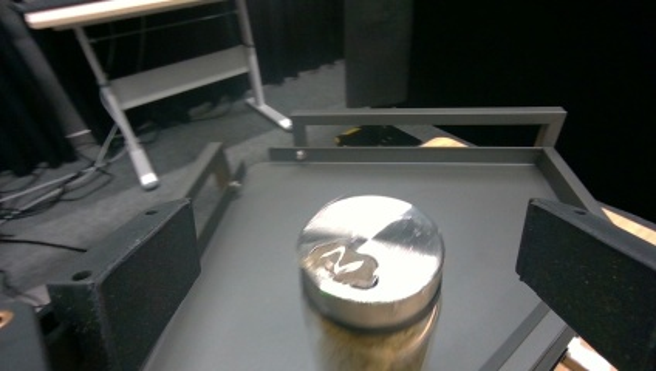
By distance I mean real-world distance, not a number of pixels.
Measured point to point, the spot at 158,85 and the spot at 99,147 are 0.53 meters apart.
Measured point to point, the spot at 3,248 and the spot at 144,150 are 0.76 meters apart.
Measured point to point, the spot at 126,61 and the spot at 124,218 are 0.90 meters apart.
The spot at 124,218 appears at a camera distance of 1.45 meters.
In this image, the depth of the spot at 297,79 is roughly 2.63 meters.
